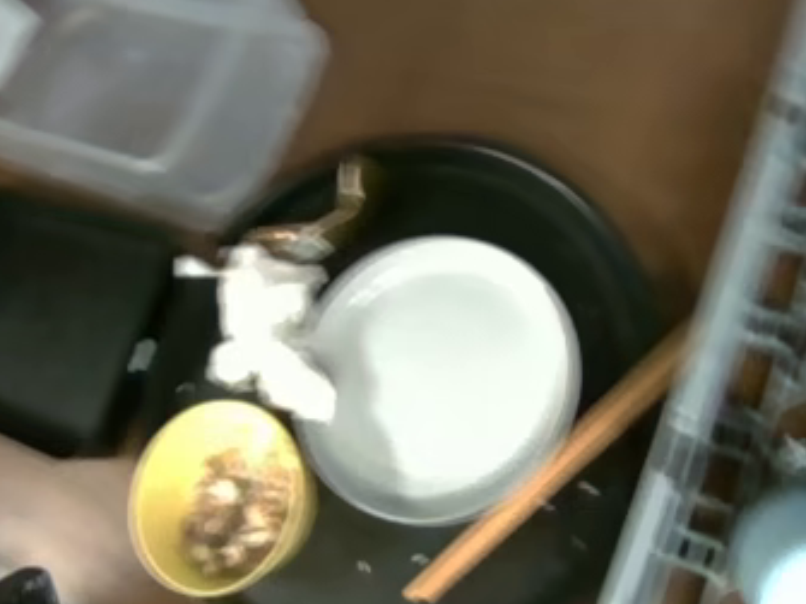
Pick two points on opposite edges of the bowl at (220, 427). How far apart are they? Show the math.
Real span ≈ 12.2 cm
Edge pixels: (132, 540), (300, 456)
Span in pixels = √((300 - 132)² + (540 - 456)²) = 188 px
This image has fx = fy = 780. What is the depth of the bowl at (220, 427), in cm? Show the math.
Distance = focal length × real span / span in pixels = 780 × 12.2 / 188 = 50.6 cm
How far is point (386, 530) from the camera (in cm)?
49.7
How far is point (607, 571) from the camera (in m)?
0.440
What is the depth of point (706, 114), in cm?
52.0
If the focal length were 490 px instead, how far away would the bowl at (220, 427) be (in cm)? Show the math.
Distance = focal length × real span / span in pixels = 490 × 12.2 / 188 = 31.8 cm
